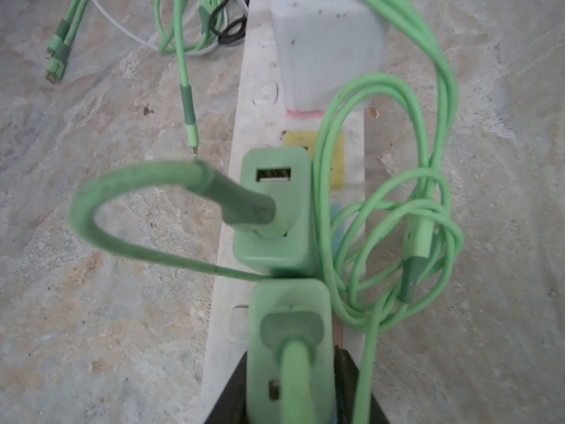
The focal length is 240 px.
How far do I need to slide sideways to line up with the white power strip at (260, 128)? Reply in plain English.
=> 2.0 cm to the left to line up with the white power strip at (260, 128).
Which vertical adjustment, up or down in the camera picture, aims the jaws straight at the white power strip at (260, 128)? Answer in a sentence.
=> Shift up, then it points at the white power strip at (260, 128).
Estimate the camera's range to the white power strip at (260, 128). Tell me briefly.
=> Looks like 14.2 cm.
